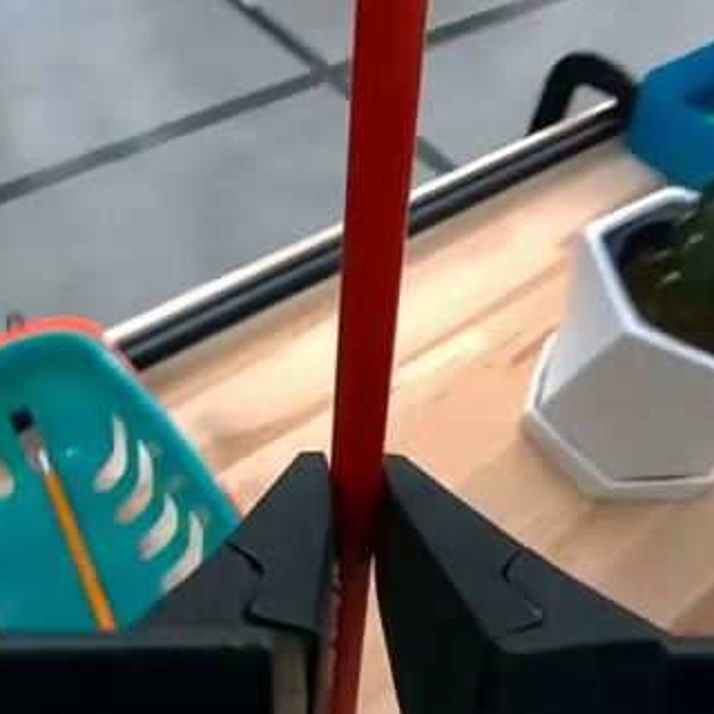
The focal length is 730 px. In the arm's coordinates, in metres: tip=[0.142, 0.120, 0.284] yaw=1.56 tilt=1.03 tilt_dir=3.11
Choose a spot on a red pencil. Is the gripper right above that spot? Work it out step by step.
Red pencil: at (375, 226)
Where the gripper would land: (364, 491)
Offset right in the picture ≈ -0.003 m
Offset up in the picture ≈ 0.009 m
Picture right, in the arm's axes = (cos(yaw), sin(yaw)) = (cos(1.56), sin(1.56)) = (0.011, 1.000)
Picture up, in the arm's axes = (-sin(yaw), cos(yaw)) = (-1.000, 0.011)
Move = offset right × picture right + offset up × picture up = -0.003 × (0.011, 1.000) + 0.009 × (-1.000, 0.011) = (-0.009, -0.003) m
Target = tip + move = (0.142, 0.120) + (-0.009, -0.003) = (0.133, 0.117) m
Length of the move = √((-0.009)² + (-0.003)²) = 0.009 m
Lined up (within 0.02 m)? 0.009 < 0.02, so yes
